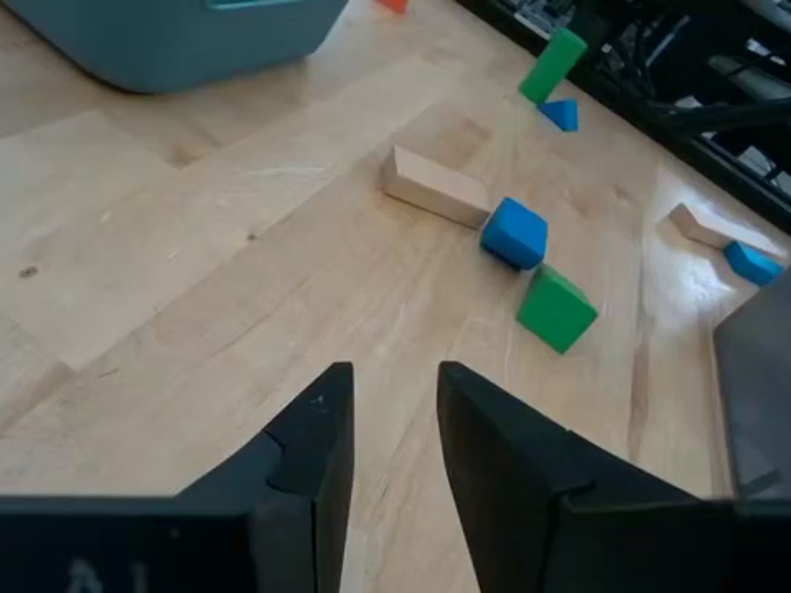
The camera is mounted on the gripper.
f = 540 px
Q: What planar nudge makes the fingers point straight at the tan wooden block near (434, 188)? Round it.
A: Right: 4 cm, up: 1 cm
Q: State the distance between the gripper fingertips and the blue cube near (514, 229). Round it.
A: 20 cm
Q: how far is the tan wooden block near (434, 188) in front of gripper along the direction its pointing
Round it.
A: 19 cm
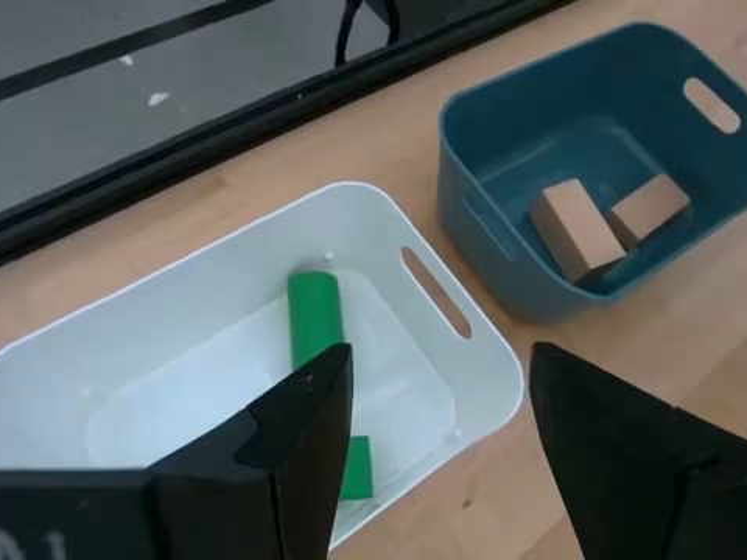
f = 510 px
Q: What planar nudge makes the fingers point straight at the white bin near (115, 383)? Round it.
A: Left: 16 cm, down: 8 cm
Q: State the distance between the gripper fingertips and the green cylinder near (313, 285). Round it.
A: 19 cm
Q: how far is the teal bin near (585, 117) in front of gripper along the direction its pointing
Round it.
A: 31 cm
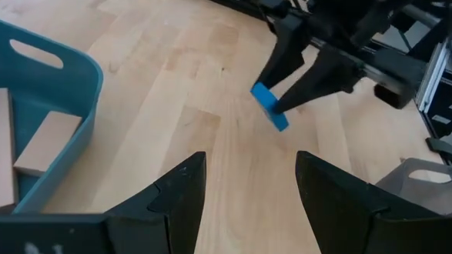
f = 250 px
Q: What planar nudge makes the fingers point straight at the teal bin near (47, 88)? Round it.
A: Left: 18 cm, up: 1 cm
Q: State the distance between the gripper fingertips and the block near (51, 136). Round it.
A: 20 cm
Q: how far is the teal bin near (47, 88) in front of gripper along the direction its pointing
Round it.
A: 14 cm
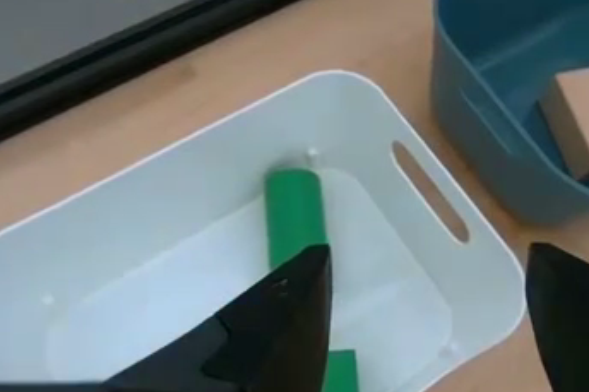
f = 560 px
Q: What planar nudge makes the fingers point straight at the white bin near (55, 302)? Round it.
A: Left: 16 cm, down: 9 cm
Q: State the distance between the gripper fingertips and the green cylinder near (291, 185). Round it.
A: 19 cm
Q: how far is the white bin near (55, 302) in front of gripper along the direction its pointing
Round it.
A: 13 cm
